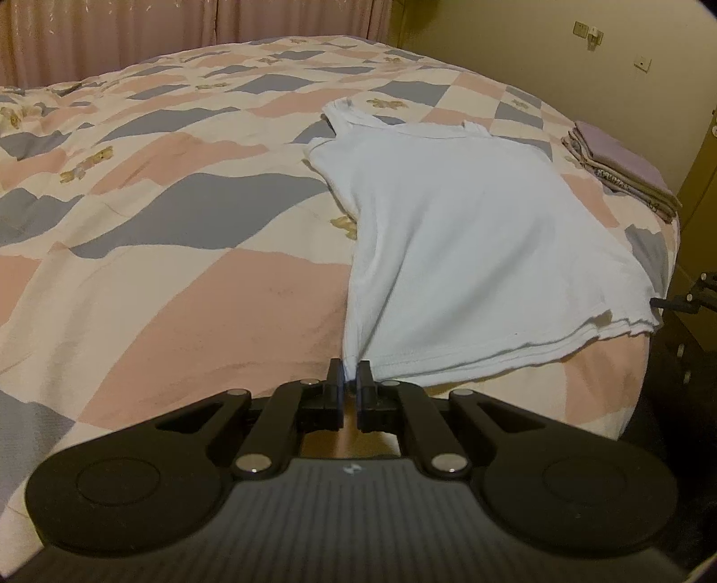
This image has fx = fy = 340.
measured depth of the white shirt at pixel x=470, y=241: 25.6 centimetres
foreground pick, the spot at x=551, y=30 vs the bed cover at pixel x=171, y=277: The bed cover at pixel x=171, y=277
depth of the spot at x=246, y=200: 25.2 centimetres
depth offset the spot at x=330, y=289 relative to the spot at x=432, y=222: -6.5 centimetres
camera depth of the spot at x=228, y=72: 65.9 centimetres
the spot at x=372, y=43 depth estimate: 120.3 centimetres
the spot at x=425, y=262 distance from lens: 23.0 centimetres
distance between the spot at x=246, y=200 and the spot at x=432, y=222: 15.1 centimetres
